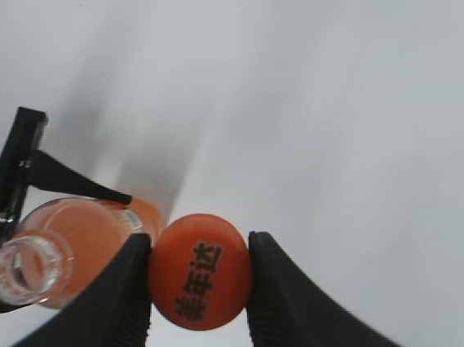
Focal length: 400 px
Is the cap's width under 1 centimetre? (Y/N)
N.
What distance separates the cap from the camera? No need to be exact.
About 10 centimetres.
